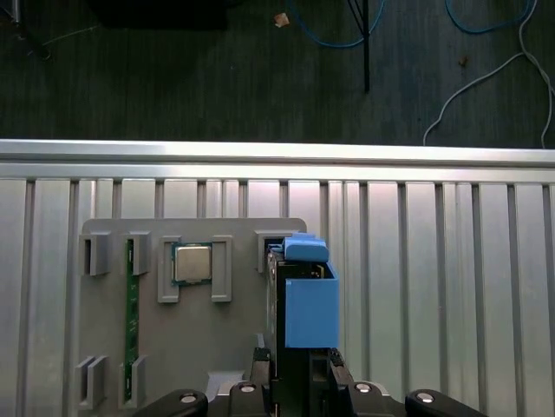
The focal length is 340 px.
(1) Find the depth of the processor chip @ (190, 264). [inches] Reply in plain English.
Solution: The range from the camera to the processor chip @ (190, 264) is 12 in.
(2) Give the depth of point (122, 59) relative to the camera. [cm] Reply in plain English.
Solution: The camera sees point (122, 59) at a depth of 115 cm.
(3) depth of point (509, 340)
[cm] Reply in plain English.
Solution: The range from the camera to point (509, 340) is 34 cm.
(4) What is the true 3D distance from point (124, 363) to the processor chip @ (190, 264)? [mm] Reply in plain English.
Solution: The vector from point (124, 363) to the processor chip @ (190, 264) has a length of 95 mm.
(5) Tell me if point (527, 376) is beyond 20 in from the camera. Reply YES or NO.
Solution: NO.
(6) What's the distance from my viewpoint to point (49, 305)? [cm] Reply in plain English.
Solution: Point (49, 305) has a depth from the camera of 31 cm.
